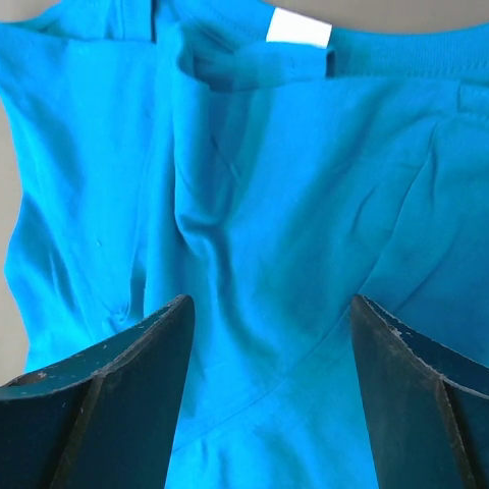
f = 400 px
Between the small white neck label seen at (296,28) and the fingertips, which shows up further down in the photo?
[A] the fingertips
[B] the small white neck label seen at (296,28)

A

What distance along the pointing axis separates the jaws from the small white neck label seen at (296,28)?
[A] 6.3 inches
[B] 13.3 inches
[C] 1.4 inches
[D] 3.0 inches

D

